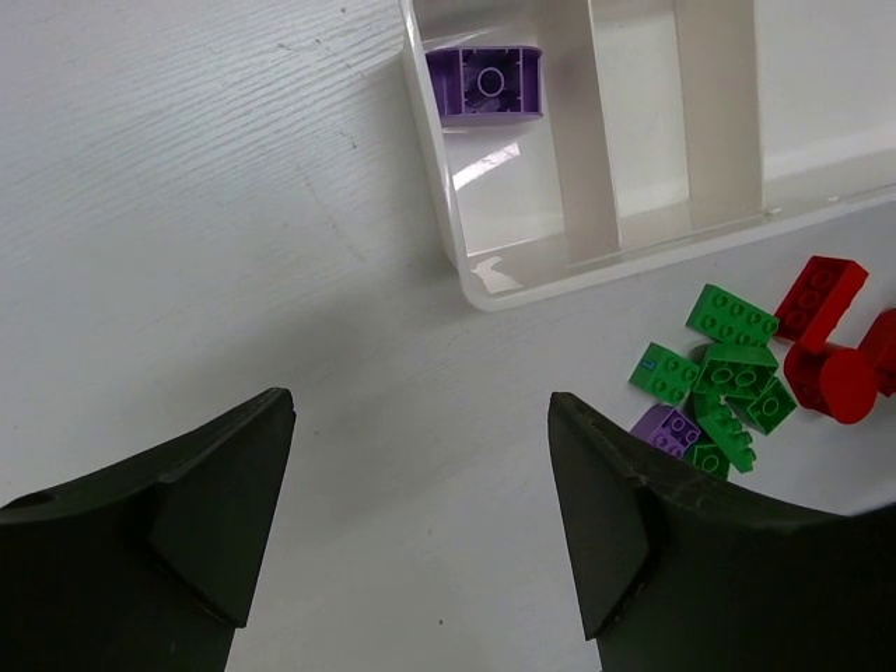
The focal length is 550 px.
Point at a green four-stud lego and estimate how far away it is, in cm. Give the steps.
Location: (664, 374)
Edges: (641, 361), (691, 389)
Apparent size = √((691 - 641)² + (389 - 361)²) = 57 px
Actual size ≈ 3.8 cm
Depth = focal length × actual size / apparent size = 550 × 3.8 / 57 = 36.7 cm
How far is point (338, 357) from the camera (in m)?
0.33
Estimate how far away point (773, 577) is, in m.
0.05
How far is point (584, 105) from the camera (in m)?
0.27
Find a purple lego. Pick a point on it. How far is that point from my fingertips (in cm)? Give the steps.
Where the fingertips would meet: pixel (417, 403), depth ≈ 14.9 cm
Purple lego: pixel (664, 427), depth ≈ 37.4 cm
Ahead = object depth - fingertip depth = 37.4 - 14.9 = 22.5 cm
Right of the fingertips ≈ 16.0 cm
Down from the fingertips ≈ 4.2 cm
Straight-line distance = √(ahead² + right² + down²) = √(22.5² + 16.0² + 4.2²) = 27.9 cm
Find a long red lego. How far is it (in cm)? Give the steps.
Location: (829, 283)
Edges: (793, 340), (843, 259)
Apparent size = √((843 - 793)² + (340 - 259)²) = 95 px
Actual size ≈ 6.3 cm
Depth = focal length × actual size / apparent size = 550 × 6.3 / 95 = 36.5 cm
